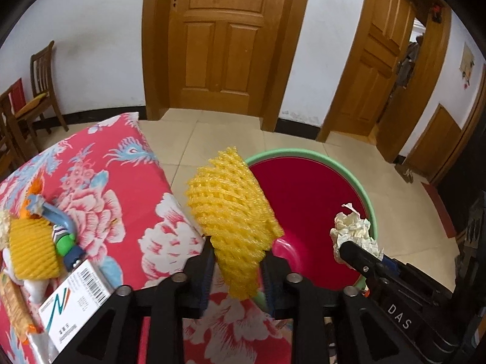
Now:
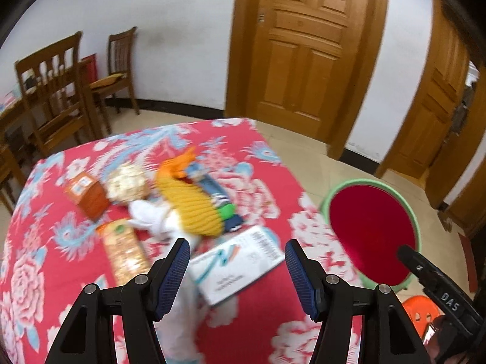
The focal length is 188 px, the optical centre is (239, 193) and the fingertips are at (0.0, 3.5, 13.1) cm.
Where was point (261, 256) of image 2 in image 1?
[89, 301]
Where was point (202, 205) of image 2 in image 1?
[32, 247]
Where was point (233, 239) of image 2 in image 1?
[66, 280]
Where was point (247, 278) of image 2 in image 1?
[79, 328]
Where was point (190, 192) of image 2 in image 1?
[29, 232]
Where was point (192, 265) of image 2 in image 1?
[41, 312]
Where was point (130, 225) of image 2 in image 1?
[6, 274]
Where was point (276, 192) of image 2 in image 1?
[127, 203]
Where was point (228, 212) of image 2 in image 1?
[64, 246]
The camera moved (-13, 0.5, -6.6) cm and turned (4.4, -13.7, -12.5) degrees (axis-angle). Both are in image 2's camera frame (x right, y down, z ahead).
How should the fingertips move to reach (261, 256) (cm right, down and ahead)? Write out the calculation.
In image 1: (89, 301)
Lens distortion: too large to triangulate
Estimated depth ≈ 17.9 cm
Right of the camera ≈ 2.2 cm
Down from the camera ≈ 6.3 cm
From the fingertips = (right, down, depth) - fingertips = (2.2, 6.3, 17.9) - (0.0, 3.5, 13.1) = (2.2, 2.8, 4.8) cm
Would closing now pinch that exact spot? no
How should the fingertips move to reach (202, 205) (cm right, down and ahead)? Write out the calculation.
In image 1: (32, 247)
Lens distortion: too large to triangulate
Estimated depth ≈ 18.5 cm
Right of the camera = (x - centre x) · depth / focal length = (202 - 239) · 18.5 / 188 = -3.6 cm
Down from the camera = (y - centre y) · depth / focal length = (205 - 193) · 18.5 / 188 = 1.2 cm
From the fingertips = (right, down, depth) - fingertips = (-3.6, 1.2, 18.5) - (0.0, 3.5, 13.1) = (-3.6, -2.3, 5.4) cm
Would closing now pinch that exact spot? no
